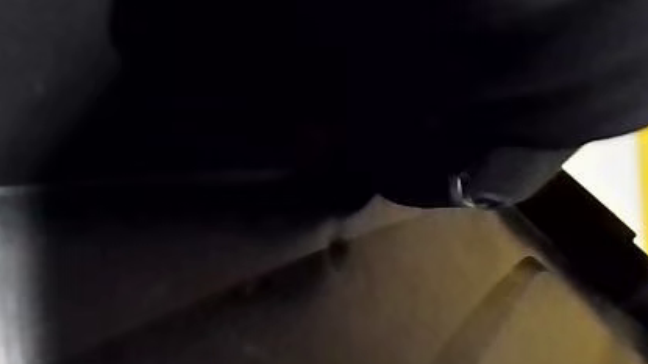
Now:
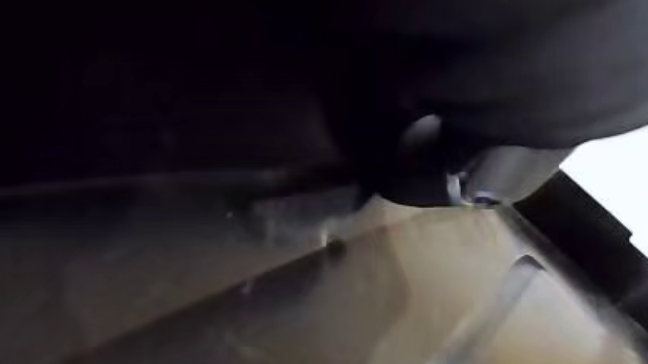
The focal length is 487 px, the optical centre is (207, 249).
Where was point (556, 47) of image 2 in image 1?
on the gripper
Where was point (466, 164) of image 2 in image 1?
on the gripper
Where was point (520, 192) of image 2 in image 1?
on the gripper
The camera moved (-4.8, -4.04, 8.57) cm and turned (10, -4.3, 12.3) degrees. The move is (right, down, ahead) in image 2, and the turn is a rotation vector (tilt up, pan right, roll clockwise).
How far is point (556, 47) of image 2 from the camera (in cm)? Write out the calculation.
Same point in image 1: it moves with the camera, so can't triangulate
Depth ≈ 6.1 cm
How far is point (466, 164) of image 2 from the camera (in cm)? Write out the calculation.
Same point in image 1: it moves with the camera, so can't triangulate
Depth ≈ 8.3 cm
